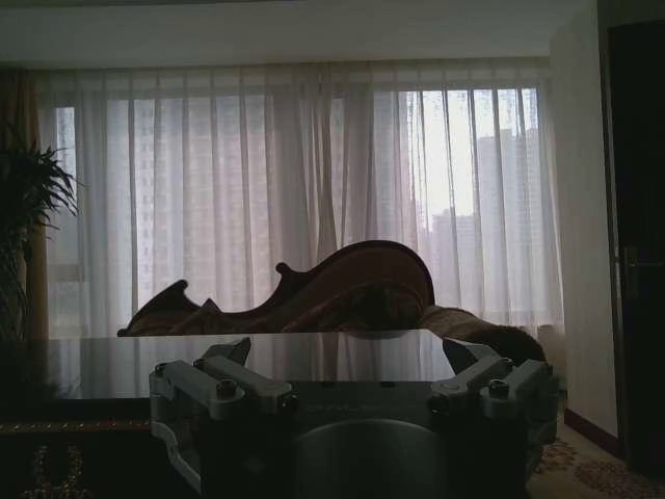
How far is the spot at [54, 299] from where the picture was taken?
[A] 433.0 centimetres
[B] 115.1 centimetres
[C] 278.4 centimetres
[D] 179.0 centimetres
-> C
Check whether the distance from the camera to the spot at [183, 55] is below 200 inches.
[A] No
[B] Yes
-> B
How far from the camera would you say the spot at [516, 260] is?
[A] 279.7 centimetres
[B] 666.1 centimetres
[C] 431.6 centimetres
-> A
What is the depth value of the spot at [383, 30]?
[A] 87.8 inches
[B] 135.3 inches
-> A
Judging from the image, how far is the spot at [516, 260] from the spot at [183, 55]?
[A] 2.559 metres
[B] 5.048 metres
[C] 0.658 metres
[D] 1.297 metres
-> A
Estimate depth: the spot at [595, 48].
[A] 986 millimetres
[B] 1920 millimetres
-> B
